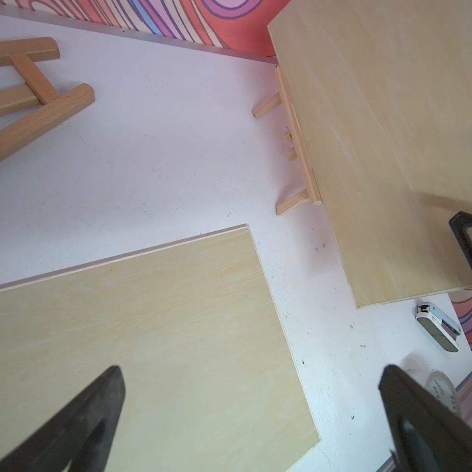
1. what's the in-plane offset to the large pale wooden board at pixel (x=461, y=105) from the tool tip's line
a: right 22.5 centimetres, up 7.4 centimetres b: right 22.5 centimetres, down 7.4 centimetres c: left 22.5 centimetres, down 7.4 centimetres d: left 22.5 centimetres, up 7.4 centimetres
a
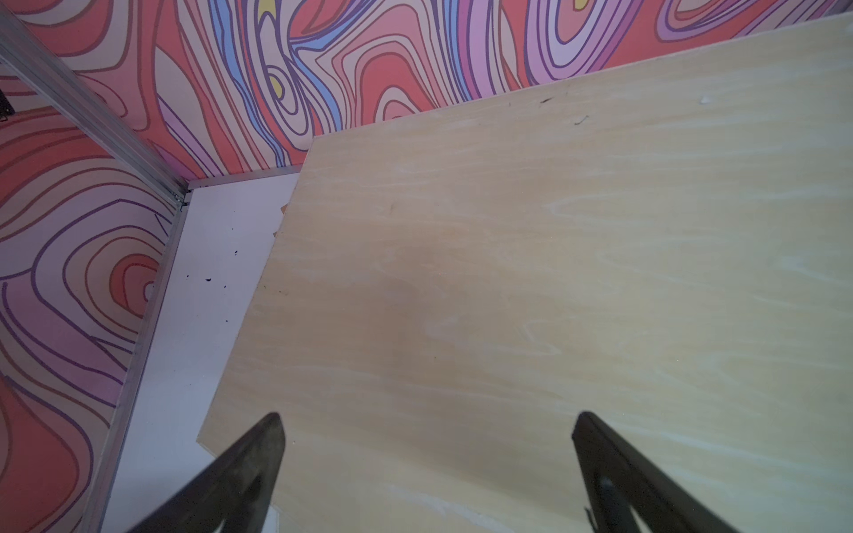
2. what's the in-plane offset to the large pale wooden board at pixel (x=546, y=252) from the tool tip's line
a: right 7.4 centimetres, up 0.9 centimetres b: left 7.4 centimetres, up 0.9 centimetres
a
